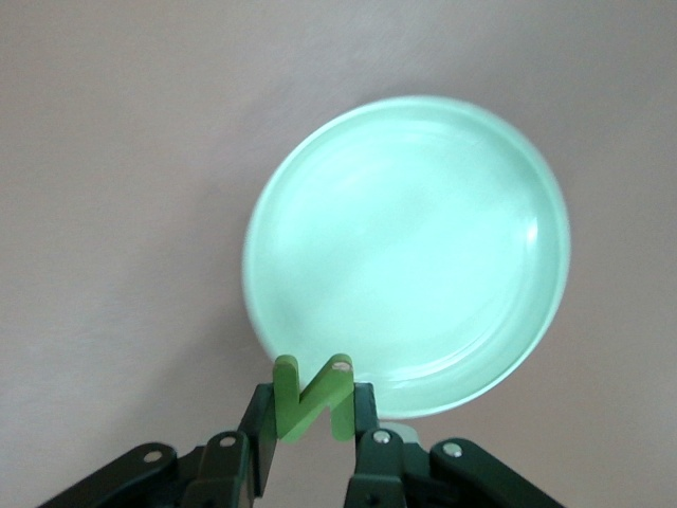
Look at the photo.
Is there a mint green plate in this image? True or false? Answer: True
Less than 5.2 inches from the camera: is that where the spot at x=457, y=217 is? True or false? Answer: False
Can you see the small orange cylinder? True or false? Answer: False
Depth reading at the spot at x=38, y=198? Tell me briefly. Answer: Seen from the camera, the spot at x=38, y=198 lies at a depth of 10 inches.
